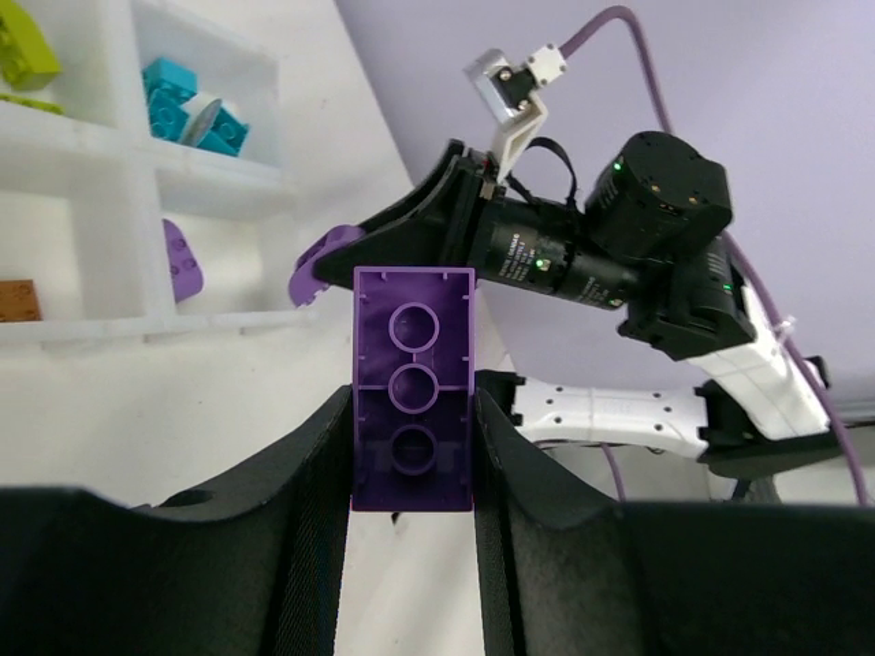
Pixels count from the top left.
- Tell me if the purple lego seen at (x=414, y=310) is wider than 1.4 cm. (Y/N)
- Y
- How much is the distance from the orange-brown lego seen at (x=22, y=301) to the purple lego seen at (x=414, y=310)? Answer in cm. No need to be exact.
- 32 cm
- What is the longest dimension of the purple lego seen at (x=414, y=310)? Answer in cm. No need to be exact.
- 6 cm
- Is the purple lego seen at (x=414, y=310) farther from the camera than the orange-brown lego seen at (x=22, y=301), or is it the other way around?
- the orange-brown lego
